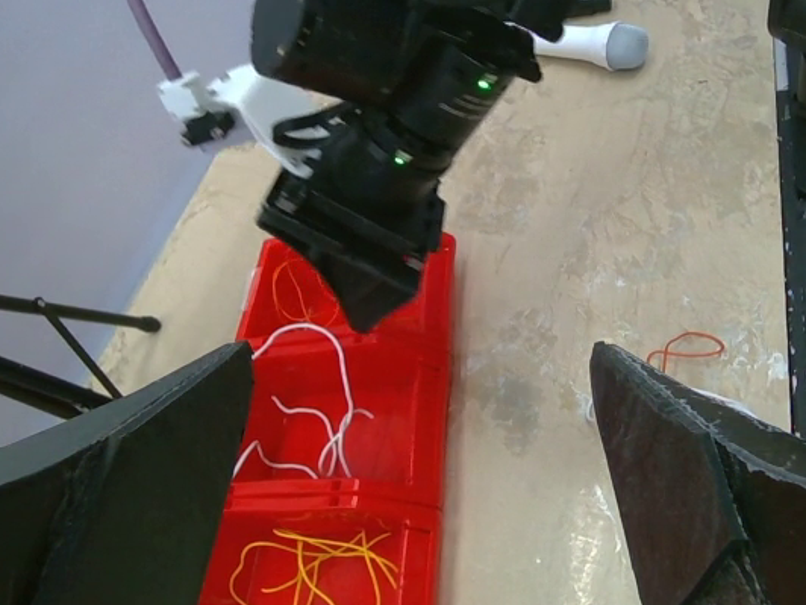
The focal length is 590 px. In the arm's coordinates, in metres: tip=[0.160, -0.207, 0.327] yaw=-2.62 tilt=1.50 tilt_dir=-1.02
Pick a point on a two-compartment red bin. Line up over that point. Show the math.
Two-compartment red bin: pixel (346, 539)
Going straight down, the gripper lands at: (613, 572)
Error right in the image ≈ -0.190 m
Error up in the image ≈ 0.033 m
Image right, in the arm's axes = (cos(yaw), sin(yaw)) = (cos(-2.62), sin(-2.62)) = (-0.867, -0.498)
Image up, in the arm's axes = (-sin(yaw), cos(yaw)) = (0.498, -0.867)
Move = error right × image right + error up × image up = -0.190 × (-0.867, -0.498) + 0.033 × (0.498, -0.867) = (0.181, 0.066) m
New position = tip + move = (0.160, -0.207) + (0.181, 0.066) = (0.341, -0.141) m
Distance to move = √(0.181² + 0.066²) = 0.193 m
Already lined up (within 0.02 m)? 0.193 ≥ 0.02, so no
